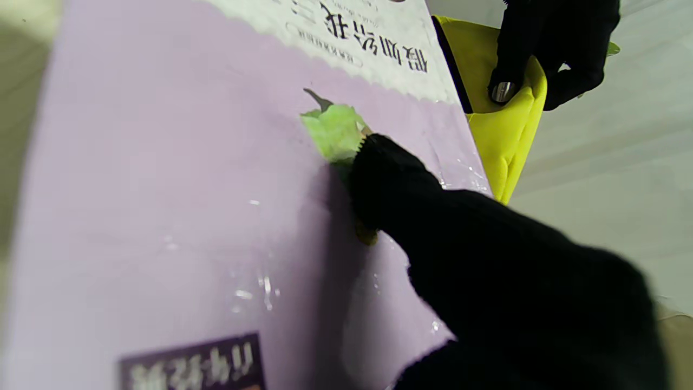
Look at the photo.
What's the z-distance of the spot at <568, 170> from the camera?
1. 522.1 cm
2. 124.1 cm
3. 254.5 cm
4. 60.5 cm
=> 4
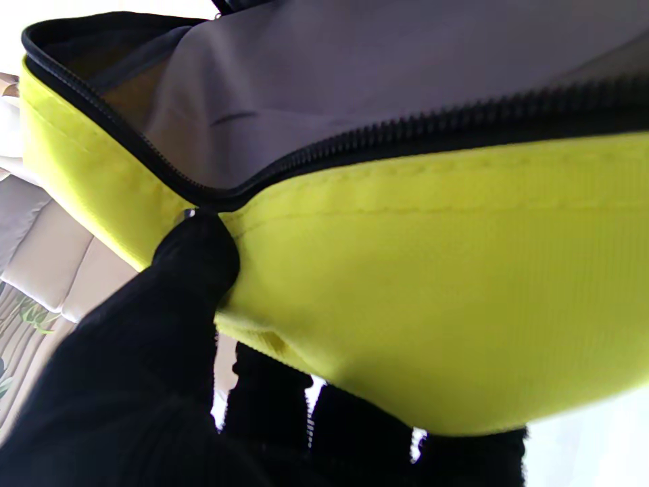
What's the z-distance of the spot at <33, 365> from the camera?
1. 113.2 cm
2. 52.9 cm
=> 2
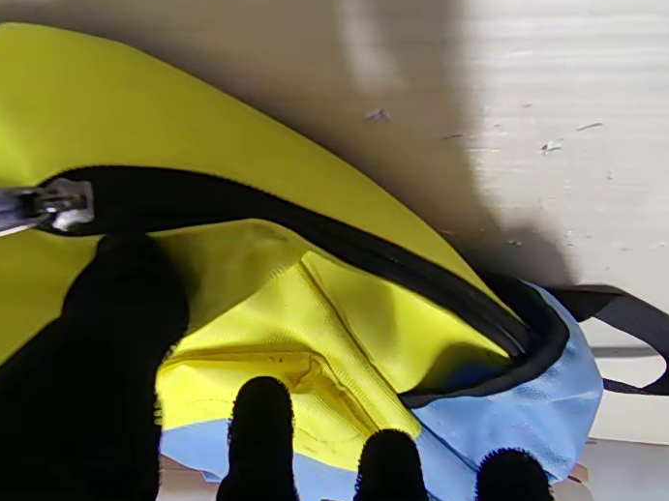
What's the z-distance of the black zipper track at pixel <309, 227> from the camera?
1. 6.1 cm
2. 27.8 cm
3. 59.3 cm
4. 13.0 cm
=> 4
